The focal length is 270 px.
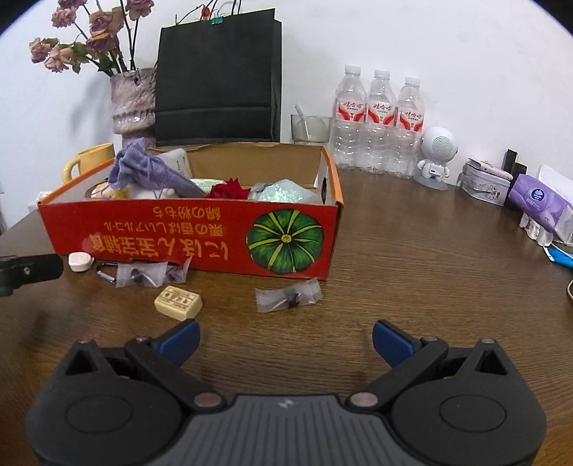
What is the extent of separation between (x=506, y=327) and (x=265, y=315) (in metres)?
0.220

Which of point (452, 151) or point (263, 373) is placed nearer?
point (263, 373)

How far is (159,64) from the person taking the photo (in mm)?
387

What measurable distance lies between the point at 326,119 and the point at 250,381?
1.697ft

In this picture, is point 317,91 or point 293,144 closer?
point 293,144

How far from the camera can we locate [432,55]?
1.261 ft

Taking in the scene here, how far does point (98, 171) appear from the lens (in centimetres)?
30.0

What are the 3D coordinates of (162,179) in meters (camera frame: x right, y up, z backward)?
(-0.137, 0.086, -0.259)

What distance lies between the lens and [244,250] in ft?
0.693

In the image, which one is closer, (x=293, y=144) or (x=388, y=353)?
(x=388, y=353)

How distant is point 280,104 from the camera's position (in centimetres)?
48.5

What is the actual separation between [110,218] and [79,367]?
0.180 meters

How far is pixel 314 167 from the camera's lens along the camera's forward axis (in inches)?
15.21

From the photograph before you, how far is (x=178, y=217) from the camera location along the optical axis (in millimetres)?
196

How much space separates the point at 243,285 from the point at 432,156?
48.4cm

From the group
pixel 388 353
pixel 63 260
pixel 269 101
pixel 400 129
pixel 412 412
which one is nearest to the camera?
pixel 412 412

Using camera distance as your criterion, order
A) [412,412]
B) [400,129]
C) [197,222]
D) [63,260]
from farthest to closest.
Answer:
[400,129] → [63,260] → [197,222] → [412,412]

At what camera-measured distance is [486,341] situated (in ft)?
0.244

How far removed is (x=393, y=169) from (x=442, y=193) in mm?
118

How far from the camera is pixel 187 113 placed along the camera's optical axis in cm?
44.5

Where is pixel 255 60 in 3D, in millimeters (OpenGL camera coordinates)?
(-57, 351, -374)

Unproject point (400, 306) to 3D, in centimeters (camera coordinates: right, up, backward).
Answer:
(9.3, -3.9, -20.4)

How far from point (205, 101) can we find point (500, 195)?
2.175 ft
